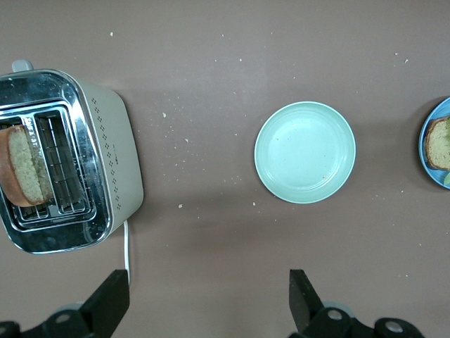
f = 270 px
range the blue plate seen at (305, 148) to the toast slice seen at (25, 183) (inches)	18.2
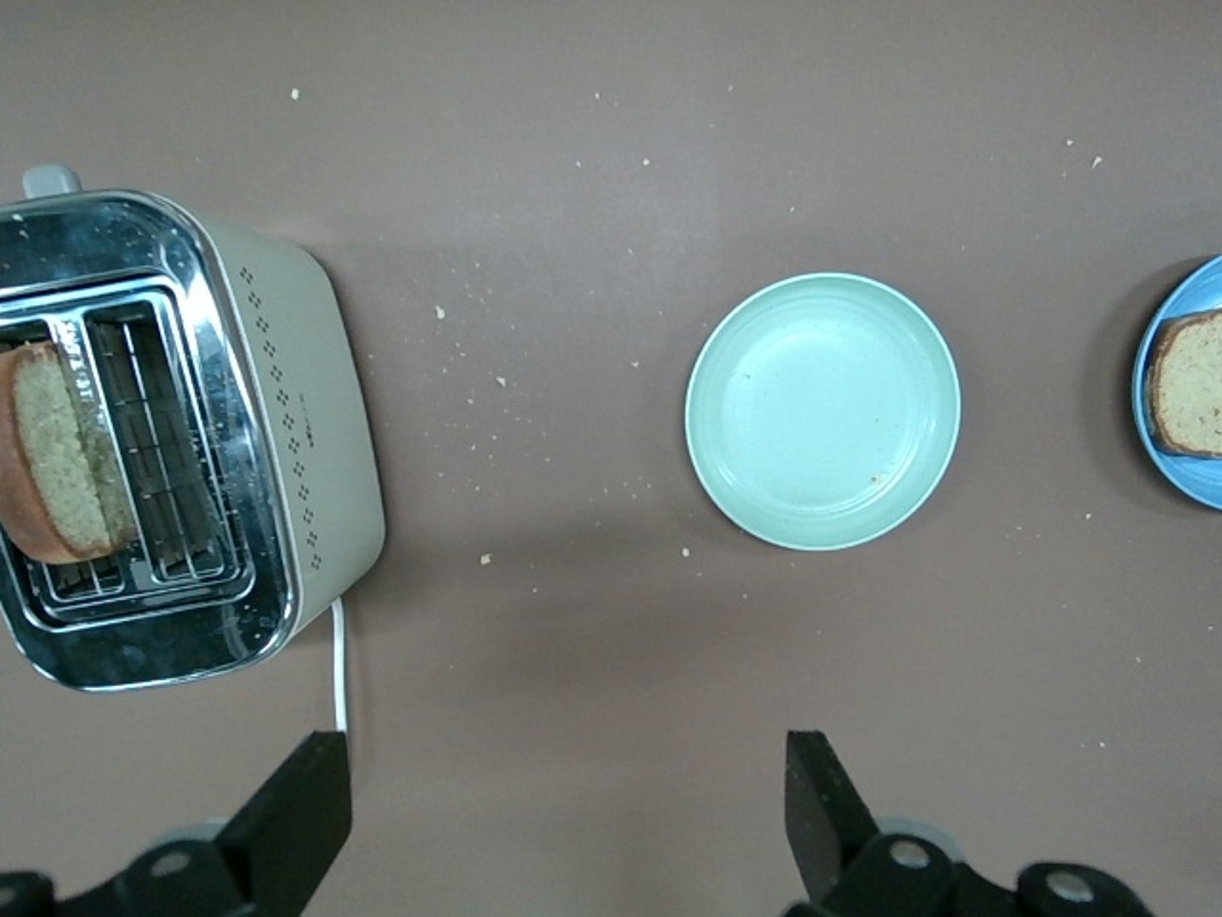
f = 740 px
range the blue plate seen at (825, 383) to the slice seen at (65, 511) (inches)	18.2
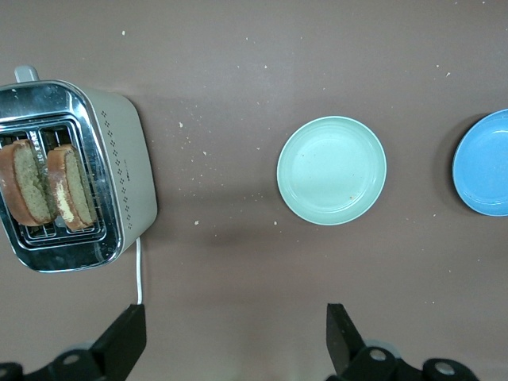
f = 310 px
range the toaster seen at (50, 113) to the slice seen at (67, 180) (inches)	3.6
